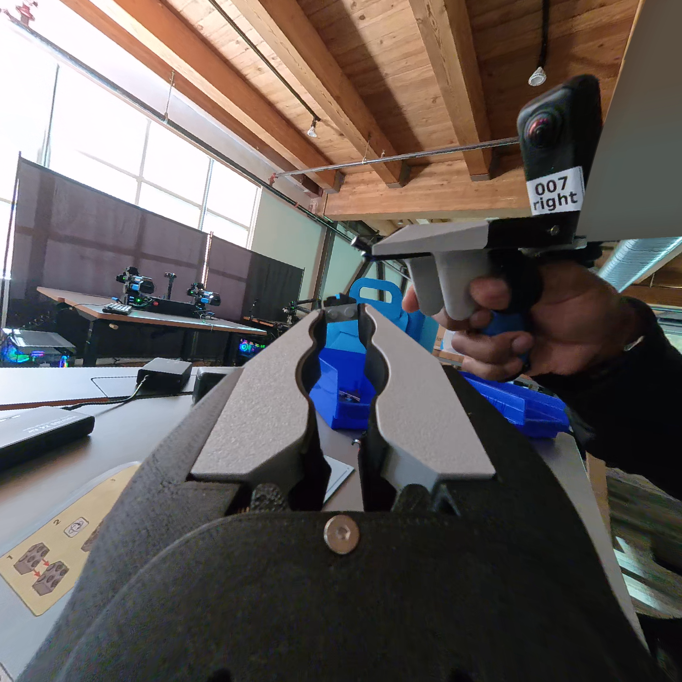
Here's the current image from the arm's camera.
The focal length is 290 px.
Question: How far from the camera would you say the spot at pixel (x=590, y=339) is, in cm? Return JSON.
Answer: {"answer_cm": 20.2}

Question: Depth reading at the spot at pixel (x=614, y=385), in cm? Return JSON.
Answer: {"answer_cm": 21.9}

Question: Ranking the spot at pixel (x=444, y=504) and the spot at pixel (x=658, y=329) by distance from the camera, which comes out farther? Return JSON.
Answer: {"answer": "spot at pixel (x=658, y=329)"}

